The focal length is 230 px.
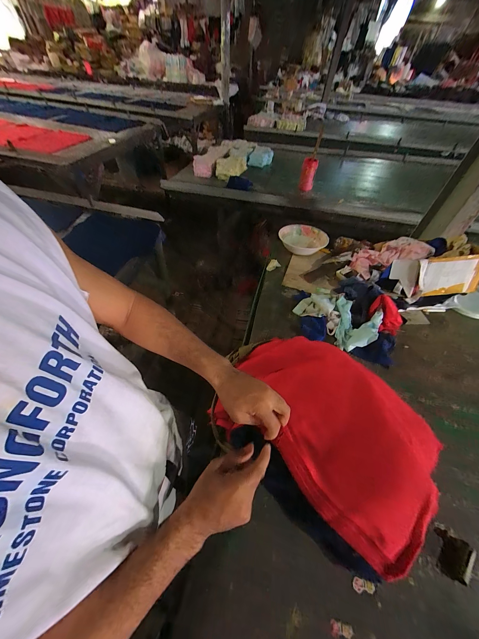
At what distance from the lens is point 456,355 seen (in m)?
0.654

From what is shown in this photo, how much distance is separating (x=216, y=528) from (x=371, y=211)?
1.608m

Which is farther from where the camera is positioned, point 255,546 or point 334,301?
point 334,301

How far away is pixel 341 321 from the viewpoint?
68.9 cm

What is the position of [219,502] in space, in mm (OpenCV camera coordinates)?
(-28, 260, 322)

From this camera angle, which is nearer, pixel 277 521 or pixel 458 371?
pixel 277 521

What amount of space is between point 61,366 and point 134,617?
0.306 metres

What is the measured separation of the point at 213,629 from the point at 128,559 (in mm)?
168

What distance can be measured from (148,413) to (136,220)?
1012mm

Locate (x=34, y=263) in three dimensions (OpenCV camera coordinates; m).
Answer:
(-0.200, -0.055, 0.221)

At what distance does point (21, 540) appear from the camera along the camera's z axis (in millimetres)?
184

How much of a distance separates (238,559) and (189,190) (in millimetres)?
1709

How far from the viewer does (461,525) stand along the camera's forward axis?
16.05 inches

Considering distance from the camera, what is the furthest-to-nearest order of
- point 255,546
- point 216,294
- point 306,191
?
point 216,294
point 306,191
point 255,546

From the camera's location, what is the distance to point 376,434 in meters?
0.420

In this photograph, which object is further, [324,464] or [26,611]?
[324,464]

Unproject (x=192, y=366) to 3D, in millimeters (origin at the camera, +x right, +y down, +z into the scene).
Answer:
(-88, 86, 421)

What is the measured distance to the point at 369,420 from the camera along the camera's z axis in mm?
436

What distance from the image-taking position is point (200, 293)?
6.927 ft

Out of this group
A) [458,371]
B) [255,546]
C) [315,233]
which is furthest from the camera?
[315,233]

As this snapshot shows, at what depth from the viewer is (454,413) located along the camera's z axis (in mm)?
540

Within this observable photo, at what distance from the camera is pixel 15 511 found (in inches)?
7.17

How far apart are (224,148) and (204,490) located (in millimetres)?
2283
